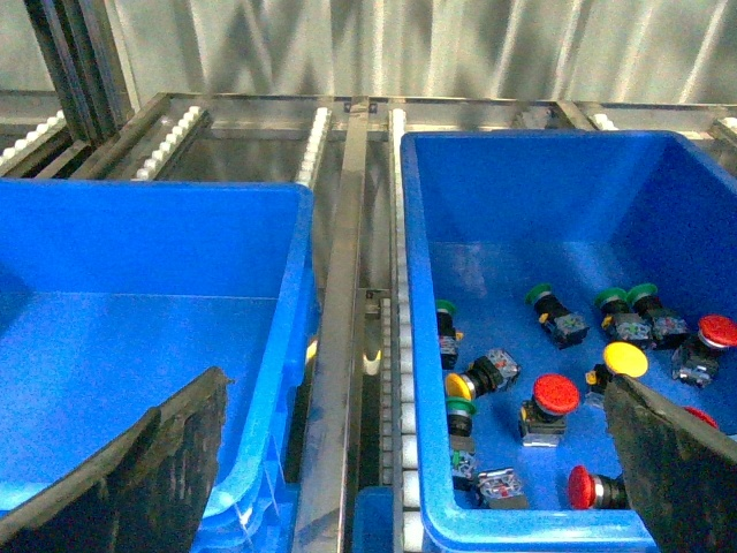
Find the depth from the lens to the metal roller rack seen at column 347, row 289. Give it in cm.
About 54.5 centimetres from the camera.

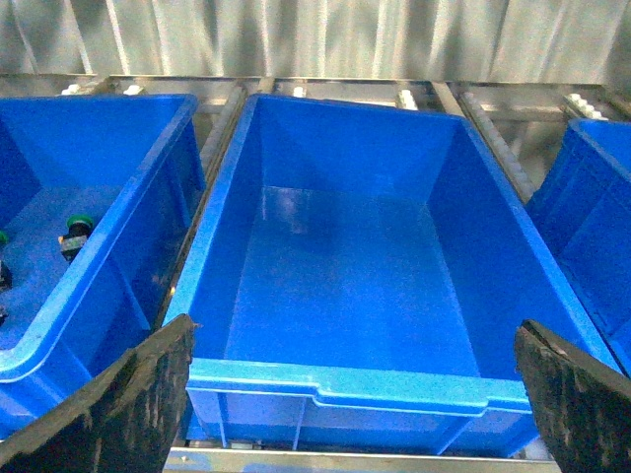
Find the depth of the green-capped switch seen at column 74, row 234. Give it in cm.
About 58.0 centimetres from the camera.

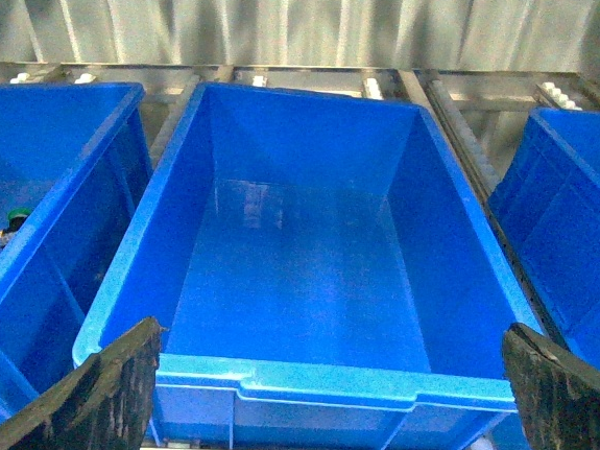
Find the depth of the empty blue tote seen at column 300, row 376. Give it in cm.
About 27.4 centimetres from the camera.

